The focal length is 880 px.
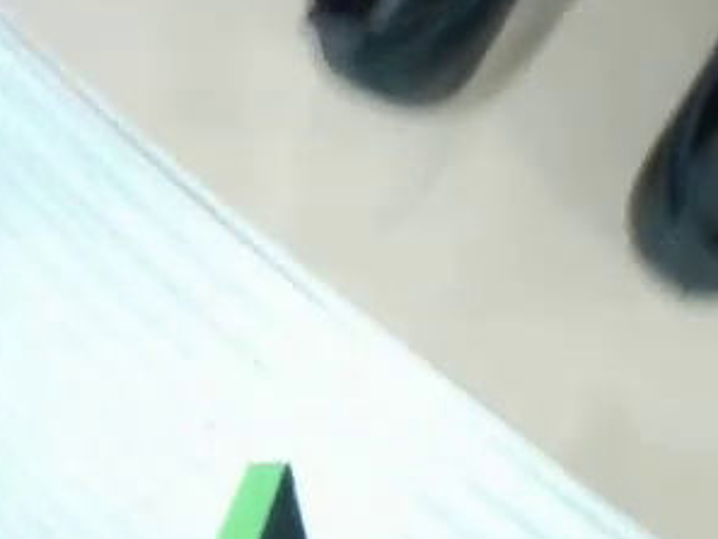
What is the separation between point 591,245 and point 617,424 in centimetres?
8.3

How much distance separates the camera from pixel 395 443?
56.1 centimetres

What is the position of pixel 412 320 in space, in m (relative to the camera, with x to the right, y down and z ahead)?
(0.025, 0.024, 0.415)

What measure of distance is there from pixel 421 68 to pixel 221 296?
0.300 metres

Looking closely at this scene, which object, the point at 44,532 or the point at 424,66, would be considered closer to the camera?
the point at 424,66

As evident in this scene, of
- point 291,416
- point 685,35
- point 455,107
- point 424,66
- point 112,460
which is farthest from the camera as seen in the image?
point 112,460

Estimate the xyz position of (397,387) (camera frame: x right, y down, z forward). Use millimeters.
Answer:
(23, 75, 559)

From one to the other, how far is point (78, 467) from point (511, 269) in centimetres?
41.3

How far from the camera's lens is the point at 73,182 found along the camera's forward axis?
642mm

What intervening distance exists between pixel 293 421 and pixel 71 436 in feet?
0.633

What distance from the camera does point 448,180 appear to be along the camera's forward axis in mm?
406

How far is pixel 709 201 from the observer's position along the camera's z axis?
0.309m

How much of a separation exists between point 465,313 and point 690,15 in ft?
0.564

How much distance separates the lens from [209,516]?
2.006 ft

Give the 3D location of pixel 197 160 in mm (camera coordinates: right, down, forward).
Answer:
(-85, -55, 449)

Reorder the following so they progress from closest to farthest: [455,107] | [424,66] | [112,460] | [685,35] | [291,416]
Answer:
1. [424,66]
2. [685,35]
3. [455,107]
4. [291,416]
5. [112,460]

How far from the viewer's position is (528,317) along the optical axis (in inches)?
15.59

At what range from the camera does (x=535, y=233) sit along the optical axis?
0.393 m

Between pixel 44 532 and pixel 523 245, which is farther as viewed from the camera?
pixel 44 532

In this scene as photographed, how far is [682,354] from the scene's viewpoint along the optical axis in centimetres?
37.3

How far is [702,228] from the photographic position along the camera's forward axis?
11.01 inches

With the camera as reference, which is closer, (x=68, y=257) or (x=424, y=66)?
(x=424, y=66)

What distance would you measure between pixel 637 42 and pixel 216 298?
341 mm
